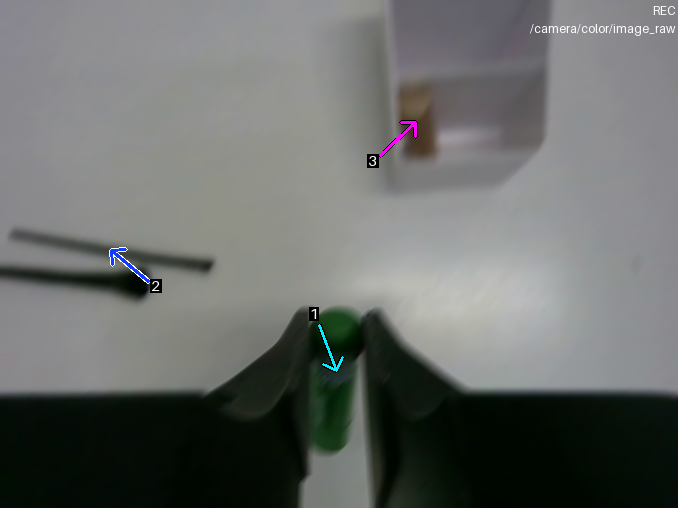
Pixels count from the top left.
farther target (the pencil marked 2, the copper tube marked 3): pencil
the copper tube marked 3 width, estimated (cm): 2.2
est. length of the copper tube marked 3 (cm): 4.6
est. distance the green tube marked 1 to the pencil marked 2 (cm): 28.0
